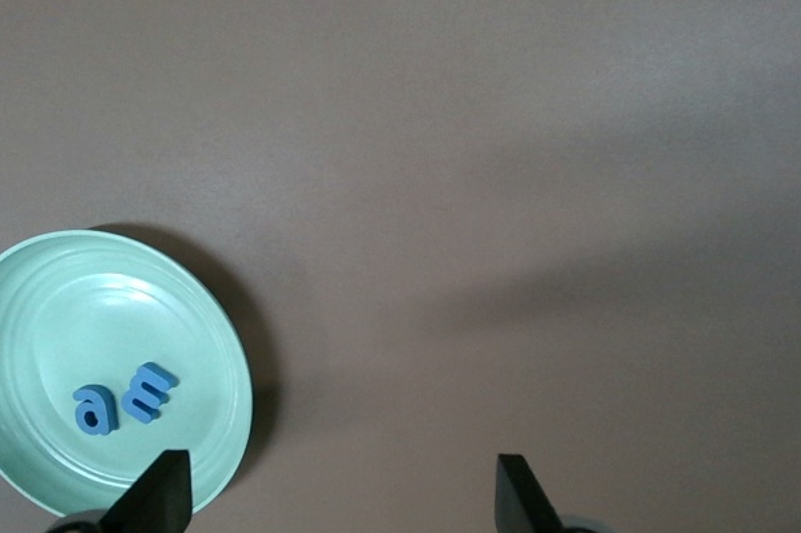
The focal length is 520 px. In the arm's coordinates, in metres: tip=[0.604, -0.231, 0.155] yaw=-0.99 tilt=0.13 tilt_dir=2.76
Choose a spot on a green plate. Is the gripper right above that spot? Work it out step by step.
Green plate: at (24, 305)
Where the gripper would land: (388, 341)
Error right in the image ≈ -0.238 m
Error up in the image ≈ 0.024 m
Image right, in the arm's axes = (cos(yaw), sin(yaw)) = (cos(-0.99), sin(-0.99)) = (0.549, -0.836)
Image up, in the arm's axes = (-sin(yaw), cos(yaw)) = (0.836, 0.549)
Move = error right × image right + error up × image up = -0.238 × (0.549, -0.836) + 0.024 × (0.836, 0.549) = (-0.111, 0.212) m
Goal = tip + move = (0.604, -0.231) + (-0.111, 0.212) = (0.493, -0.019) m
Distance to move = √((-0.111)² + 0.212²) = 0.239 m
Lined up (within 0.02 m)? 0.239 ≥ 0.02, so no
